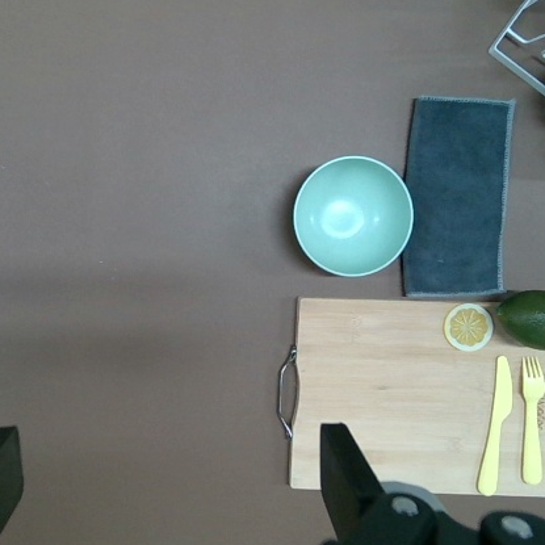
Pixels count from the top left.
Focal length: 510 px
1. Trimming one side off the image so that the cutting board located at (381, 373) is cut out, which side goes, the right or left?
Right.
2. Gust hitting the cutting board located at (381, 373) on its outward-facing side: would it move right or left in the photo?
Left.
